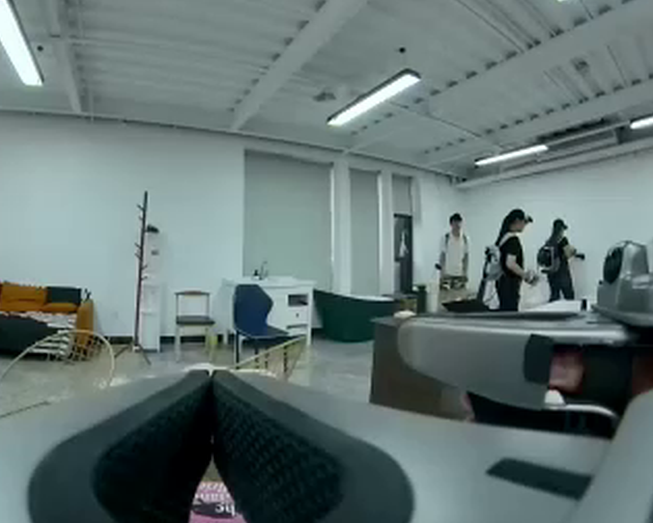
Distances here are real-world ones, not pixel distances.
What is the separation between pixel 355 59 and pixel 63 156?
3331mm

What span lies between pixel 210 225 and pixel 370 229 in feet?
8.663

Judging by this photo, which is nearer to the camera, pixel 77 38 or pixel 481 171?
pixel 77 38

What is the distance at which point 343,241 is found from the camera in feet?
15.796

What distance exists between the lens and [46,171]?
2.442m

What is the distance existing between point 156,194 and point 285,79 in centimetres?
197.1

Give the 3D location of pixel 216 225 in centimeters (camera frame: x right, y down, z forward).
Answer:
(-132.0, -43.3, 367.7)

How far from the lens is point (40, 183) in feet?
7.911

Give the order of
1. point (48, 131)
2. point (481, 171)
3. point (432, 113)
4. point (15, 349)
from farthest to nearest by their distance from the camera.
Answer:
1. point (481, 171)
2. point (432, 113)
3. point (48, 131)
4. point (15, 349)

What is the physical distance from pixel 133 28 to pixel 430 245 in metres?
5.489

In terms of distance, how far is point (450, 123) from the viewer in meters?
4.259

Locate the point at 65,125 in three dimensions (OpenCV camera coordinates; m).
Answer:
(-2.904, -1.553, 2.525)

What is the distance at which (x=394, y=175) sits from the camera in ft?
18.490

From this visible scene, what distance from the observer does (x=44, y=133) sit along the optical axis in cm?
238.6

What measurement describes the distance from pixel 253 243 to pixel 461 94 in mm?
3086

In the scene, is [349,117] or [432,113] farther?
[432,113]

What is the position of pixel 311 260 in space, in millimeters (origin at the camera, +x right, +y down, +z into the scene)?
(-200, -12, 4600)

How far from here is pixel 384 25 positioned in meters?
2.206

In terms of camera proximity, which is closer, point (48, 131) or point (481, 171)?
point (48, 131)

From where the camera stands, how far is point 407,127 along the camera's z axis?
14.356ft

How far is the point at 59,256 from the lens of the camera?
258.9cm

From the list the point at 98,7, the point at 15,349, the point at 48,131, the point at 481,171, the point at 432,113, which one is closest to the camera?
the point at 98,7

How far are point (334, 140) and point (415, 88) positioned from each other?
151.8 cm
